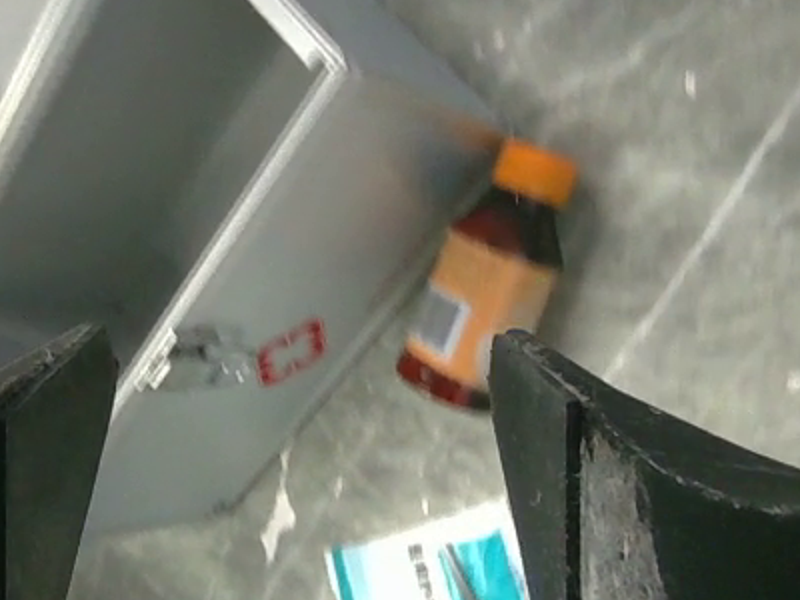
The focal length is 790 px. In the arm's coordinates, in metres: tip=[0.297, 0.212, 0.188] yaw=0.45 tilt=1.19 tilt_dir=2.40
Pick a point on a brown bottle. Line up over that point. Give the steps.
Brown bottle: pixel (497, 269)
Where the gripper would land: (657, 355)
Gap right in the picture ≈ -0.040 m
Gap up in the picture ≈ 0.030 m
Picture right, in the arm's axes = (cos(yaw), sin(yaw)) = (cos(0.45), sin(0.45)) = (0.900, 0.435)
Picture up, in the arm's axes = (-sin(yaw), cos(yaw)) = (-0.435, 0.900)
Move = gap right × picture right + gap up × picture up = -0.040 × (0.900, 0.435) + 0.030 × (-0.435, 0.900) = (-0.049, 0.010) m
New position = tip + move = (0.297, 0.212) + (-0.049, 0.010) = (0.248, 0.222) m
Distance to move = √((-0.049)² + 0.010²) = 0.050 m
Lined up to begin with (within 0.02 m)? 0.050 ≥ 0.02, so no
